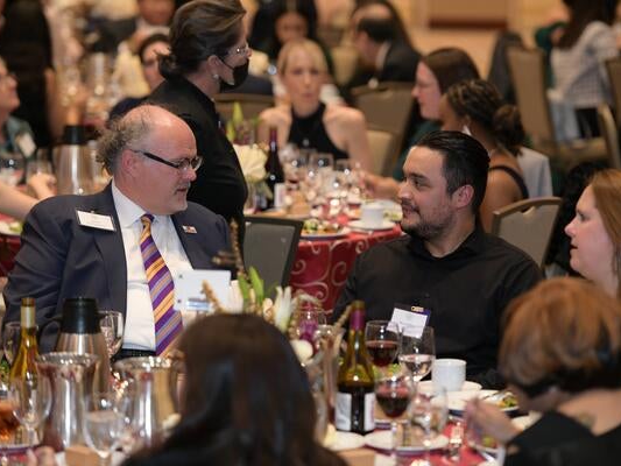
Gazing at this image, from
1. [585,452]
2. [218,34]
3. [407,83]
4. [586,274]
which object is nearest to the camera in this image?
[585,452]

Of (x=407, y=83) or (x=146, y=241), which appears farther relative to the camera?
(x=407, y=83)

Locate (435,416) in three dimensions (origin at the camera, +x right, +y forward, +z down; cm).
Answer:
(27, 387, 40)

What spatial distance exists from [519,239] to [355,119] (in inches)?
110

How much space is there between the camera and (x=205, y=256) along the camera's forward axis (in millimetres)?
5550

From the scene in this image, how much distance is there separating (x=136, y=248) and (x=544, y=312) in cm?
232

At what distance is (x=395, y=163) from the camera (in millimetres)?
10356

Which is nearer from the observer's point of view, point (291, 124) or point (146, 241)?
point (146, 241)

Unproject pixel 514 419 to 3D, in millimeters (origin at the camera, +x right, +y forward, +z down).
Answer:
(488, 4277, 447)

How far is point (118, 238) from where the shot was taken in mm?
5385

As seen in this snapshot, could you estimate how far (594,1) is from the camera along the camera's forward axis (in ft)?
41.9

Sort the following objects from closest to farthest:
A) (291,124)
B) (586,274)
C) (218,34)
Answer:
(586,274), (218,34), (291,124)

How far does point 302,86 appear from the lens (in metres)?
9.80

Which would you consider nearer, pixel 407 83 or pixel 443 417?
pixel 443 417

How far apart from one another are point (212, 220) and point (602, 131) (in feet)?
16.0

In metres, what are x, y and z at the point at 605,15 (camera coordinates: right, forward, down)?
(2.13, 12.91, -1.57)

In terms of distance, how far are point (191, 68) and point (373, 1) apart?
7.37m

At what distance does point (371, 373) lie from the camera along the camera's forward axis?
431 centimetres

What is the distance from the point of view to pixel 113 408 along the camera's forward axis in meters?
3.99

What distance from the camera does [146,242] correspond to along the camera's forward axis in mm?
5427

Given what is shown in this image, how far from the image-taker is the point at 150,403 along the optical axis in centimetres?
381

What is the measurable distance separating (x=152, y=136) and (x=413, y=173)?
0.85 m

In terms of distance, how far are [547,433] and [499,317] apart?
2099mm
